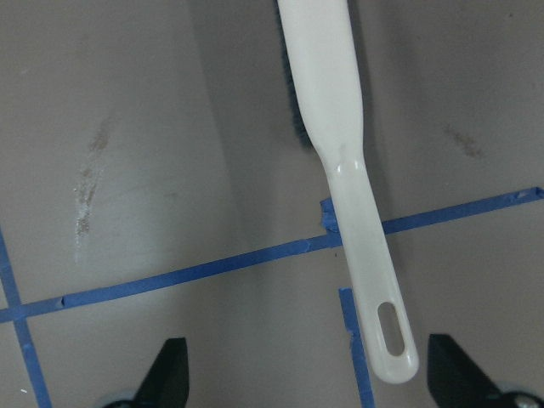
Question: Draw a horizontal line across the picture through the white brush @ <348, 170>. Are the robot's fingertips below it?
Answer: Yes.

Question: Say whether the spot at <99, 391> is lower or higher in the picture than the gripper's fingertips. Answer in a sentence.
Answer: The spot at <99, 391> is lower in the picture.

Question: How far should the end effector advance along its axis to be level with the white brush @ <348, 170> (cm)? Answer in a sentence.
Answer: Looking down the gripper's axis, the fingertips are behind the white brush @ <348, 170> by 7.2 centimetres.

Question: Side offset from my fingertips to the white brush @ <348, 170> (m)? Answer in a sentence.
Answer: To line the gripper up with the white brush @ <348, 170>, it needs to move 0.029 metres right.

